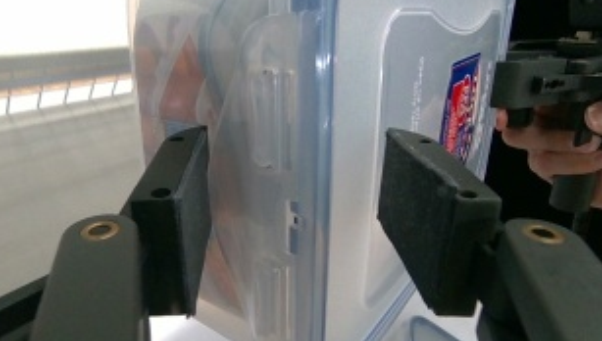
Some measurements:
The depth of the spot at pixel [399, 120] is 0.166m.
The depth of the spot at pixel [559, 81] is 0.226m.
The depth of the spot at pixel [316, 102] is 0.102m.
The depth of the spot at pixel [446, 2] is 0.182m.
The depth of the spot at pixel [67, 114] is 0.370m.
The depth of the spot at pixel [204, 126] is 0.124m.
